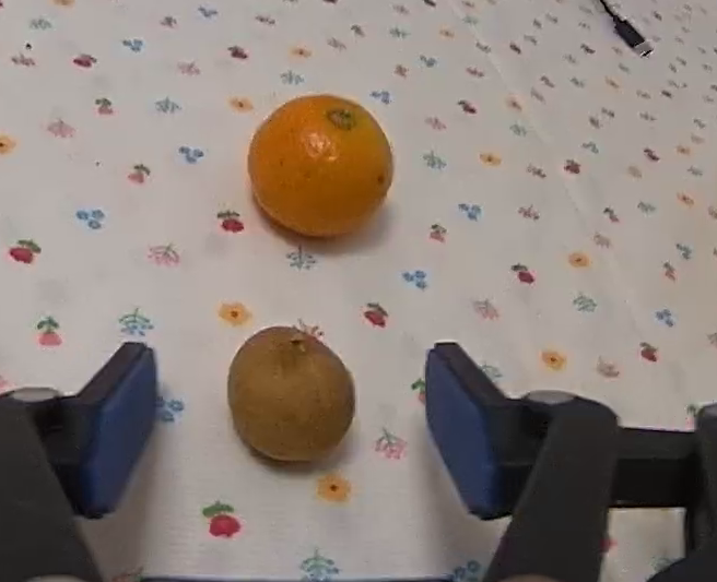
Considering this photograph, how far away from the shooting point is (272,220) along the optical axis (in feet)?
0.698

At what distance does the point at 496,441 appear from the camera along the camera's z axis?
11.5cm

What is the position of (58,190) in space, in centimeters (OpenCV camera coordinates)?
(-7.8, -2.5, 20.1)

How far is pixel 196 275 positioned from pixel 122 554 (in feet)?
0.252

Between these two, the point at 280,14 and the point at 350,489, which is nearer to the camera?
the point at 350,489

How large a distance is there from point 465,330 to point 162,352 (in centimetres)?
8.2

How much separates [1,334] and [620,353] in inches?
6.64

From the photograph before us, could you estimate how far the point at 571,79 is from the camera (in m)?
0.356

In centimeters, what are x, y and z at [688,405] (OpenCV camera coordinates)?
(9.8, 3.6, 22.7)

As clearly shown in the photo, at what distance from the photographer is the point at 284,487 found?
0.168 m

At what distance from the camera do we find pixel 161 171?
8.68 inches

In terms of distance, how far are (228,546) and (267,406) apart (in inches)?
1.14

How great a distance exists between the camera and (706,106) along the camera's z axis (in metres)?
0.390

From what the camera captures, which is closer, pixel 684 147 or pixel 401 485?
pixel 401 485

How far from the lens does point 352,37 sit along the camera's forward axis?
1.025 ft

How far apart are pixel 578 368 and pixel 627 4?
1.081 feet

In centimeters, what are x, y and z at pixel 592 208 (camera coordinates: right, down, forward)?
(8.4, -2.8, 28.3)

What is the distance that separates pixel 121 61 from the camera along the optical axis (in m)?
0.249

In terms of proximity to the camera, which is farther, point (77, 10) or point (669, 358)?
point (77, 10)

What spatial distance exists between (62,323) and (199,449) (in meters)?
0.042

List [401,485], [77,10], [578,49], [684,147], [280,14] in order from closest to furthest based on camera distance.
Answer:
[401,485], [77,10], [280,14], [684,147], [578,49]

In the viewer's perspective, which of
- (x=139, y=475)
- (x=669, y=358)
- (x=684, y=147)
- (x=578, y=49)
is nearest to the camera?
(x=139, y=475)

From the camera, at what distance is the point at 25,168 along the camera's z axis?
202mm
